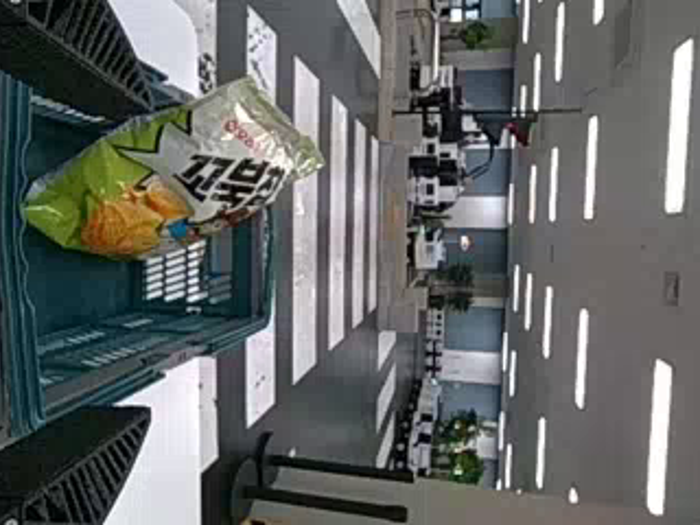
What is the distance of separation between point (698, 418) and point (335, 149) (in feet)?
10.984

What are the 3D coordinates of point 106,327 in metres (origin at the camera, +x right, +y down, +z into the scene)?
(-0.223, 0.059, 0.426)

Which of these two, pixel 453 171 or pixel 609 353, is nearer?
pixel 609 353

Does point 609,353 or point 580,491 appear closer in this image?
point 609,353

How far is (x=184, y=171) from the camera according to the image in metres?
0.357

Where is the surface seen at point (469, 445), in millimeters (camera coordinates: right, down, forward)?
(2634, 4058, 10595)

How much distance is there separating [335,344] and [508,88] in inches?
420.48

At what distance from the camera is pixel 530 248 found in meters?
10.538

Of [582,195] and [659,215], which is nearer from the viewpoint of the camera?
[659,215]

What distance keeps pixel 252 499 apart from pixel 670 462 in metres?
3.091

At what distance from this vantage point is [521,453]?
10.225 m

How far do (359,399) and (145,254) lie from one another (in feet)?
17.936

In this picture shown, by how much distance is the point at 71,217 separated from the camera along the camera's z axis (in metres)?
0.370

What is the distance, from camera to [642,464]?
408.6 centimetres

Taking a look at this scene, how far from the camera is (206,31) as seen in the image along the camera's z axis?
203.6cm

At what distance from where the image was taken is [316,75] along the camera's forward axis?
3577 mm

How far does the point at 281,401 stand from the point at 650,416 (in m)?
3.074

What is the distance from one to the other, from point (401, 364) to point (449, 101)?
5185 millimetres

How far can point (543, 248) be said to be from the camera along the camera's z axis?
355.21 inches

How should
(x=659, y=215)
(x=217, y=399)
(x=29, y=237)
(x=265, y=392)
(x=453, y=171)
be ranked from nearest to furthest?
(x=29, y=237) → (x=217, y=399) → (x=265, y=392) → (x=659, y=215) → (x=453, y=171)

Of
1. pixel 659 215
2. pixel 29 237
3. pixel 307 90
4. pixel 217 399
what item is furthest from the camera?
pixel 659 215

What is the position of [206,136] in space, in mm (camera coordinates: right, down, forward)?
(-102, -90, 333)

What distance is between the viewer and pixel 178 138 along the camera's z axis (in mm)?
336
